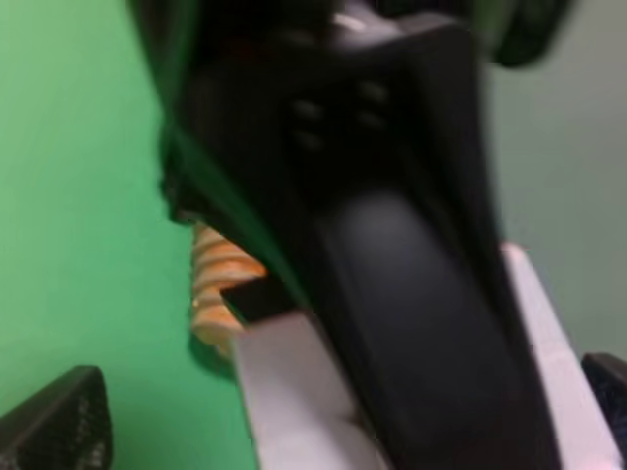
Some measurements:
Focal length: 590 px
**Question:** Distance of pixel 522,201 from the lens?
**Answer:** ~18.9 inches

**Question:** Distance of pixel 602,289 from the lens?
**Answer:** ~18.0 inches

**Question:** Distance of pixel 127,286 from the lens?
**Answer:** ~14.8 inches

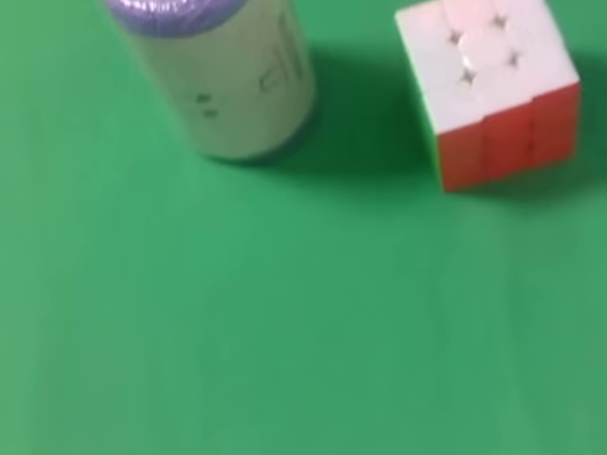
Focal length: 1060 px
**Question:** Distance of pixel 141,285 from the lens?
**Answer:** ~17.7 inches

**Question:** Distance of pixel 271,397 from the lens?
**Answer:** ~16.6 inches

**Question:** Distance of pixel 504,373 from the lens?
**Answer:** ~16.2 inches

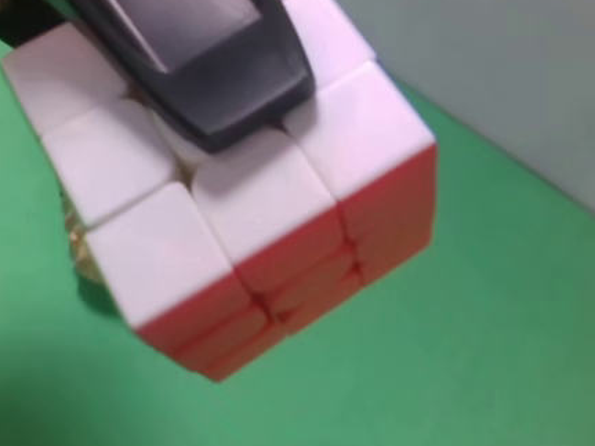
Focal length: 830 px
**Question:** Distance of pixel 135,21 from the lens?
**Answer:** ~5.7 inches

**Question:** Distance of pixel 591,111 from the lens?
**Answer:** ~19.7 inches

**Question:** Distance of pixel 75,297 from the lens?
**Answer:** ~15.7 inches

